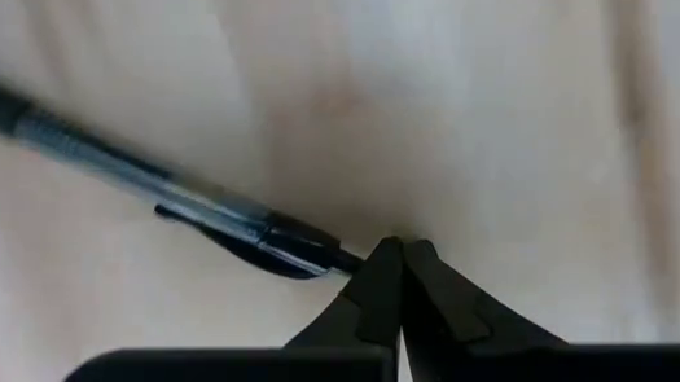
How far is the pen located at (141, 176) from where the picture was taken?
10.2 centimetres
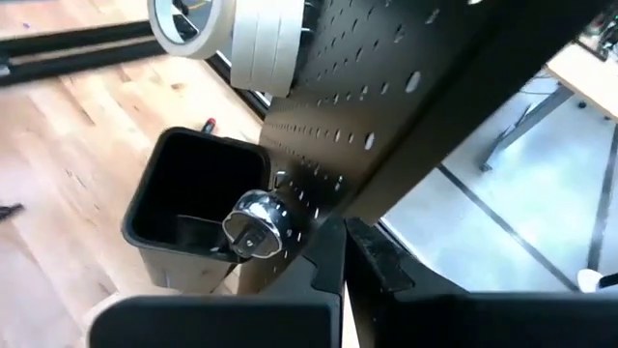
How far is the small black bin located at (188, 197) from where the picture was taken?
32.6 centimetres
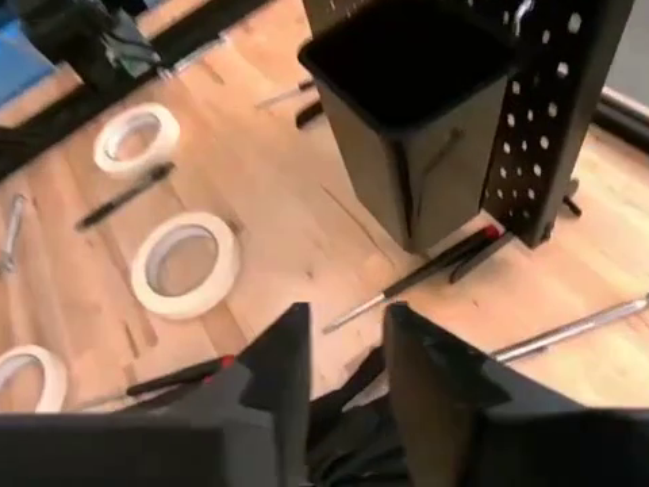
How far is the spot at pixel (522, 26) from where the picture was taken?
21.6 centimetres
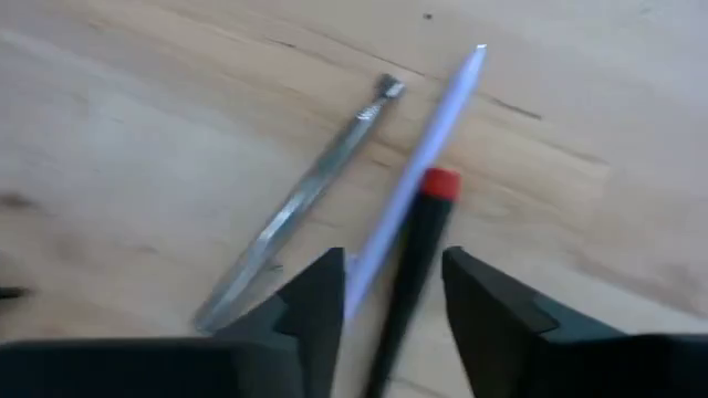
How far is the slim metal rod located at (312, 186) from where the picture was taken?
14.8 centimetres
